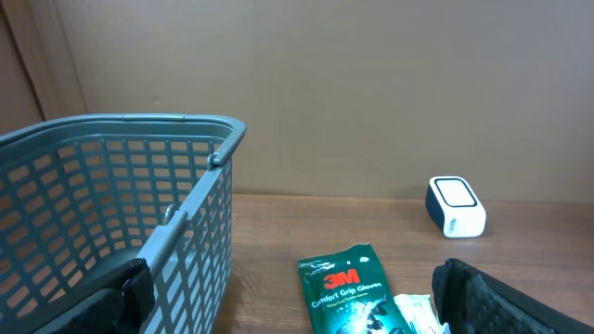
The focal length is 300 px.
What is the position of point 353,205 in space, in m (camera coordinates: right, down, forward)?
(0.136, 0.093, 0.744)

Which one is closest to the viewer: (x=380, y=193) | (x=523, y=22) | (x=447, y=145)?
(x=523, y=22)

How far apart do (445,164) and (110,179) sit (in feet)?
2.33

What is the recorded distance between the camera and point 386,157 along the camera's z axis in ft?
2.41

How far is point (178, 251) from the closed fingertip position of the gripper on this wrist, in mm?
180

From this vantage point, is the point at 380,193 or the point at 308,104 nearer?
the point at 308,104

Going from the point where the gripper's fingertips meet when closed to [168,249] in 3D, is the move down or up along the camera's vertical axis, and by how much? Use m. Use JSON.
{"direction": "down", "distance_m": 0.022}

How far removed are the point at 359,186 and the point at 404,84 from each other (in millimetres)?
267

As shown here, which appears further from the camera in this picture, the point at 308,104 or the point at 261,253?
the point at 308,104

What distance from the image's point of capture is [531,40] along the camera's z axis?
1.972 ft

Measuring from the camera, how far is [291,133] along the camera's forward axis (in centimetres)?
72.5

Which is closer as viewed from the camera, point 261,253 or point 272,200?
point 261,253

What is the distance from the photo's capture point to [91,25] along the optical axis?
65.2 cm

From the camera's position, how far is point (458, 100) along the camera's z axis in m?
0.66

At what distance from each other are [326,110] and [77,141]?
0.48 m

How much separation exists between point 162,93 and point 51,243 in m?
0.39

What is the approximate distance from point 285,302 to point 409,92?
1.643 feet

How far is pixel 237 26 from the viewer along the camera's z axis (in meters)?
0.63

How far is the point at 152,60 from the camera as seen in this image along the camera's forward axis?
67.4 cm

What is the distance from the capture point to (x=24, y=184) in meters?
0.39

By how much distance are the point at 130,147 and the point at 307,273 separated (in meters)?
0.36

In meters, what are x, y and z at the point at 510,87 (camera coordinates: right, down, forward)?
(0.457, -0.172, 0.642)

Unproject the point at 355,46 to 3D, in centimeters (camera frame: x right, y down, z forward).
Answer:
(12.2, -25.4, 63.1)

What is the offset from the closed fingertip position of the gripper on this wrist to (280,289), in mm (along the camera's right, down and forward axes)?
(-28, 172, 415)

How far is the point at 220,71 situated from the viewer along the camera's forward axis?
67.4 cm

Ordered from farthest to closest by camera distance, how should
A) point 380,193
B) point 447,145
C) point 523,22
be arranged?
point 380,193 → point 447,145 → point 523,22

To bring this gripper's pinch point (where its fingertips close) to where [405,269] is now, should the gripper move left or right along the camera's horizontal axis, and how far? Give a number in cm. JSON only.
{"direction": "right", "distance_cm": 19.7}
